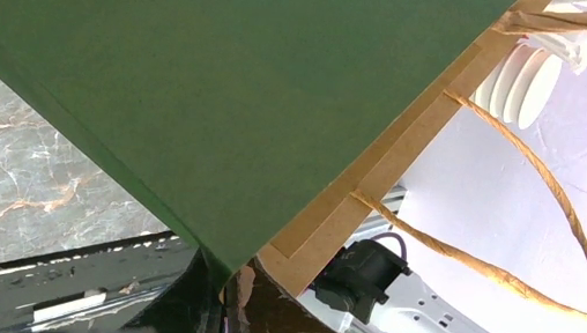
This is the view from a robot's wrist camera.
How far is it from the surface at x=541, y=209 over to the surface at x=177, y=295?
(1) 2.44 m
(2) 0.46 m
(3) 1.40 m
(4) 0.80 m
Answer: (4)
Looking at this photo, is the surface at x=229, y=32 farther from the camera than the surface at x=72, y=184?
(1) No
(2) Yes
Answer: (1)
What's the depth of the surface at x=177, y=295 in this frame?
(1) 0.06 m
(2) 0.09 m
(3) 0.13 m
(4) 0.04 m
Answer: (2)
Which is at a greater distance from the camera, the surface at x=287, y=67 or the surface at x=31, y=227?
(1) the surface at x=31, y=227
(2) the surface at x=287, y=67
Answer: (1)
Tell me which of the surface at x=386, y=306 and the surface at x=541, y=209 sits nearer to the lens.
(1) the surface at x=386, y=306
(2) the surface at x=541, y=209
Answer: (1)
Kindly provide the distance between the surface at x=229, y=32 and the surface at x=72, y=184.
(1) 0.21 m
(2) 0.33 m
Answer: (2)
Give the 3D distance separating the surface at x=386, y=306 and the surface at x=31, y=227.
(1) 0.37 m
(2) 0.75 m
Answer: (1)
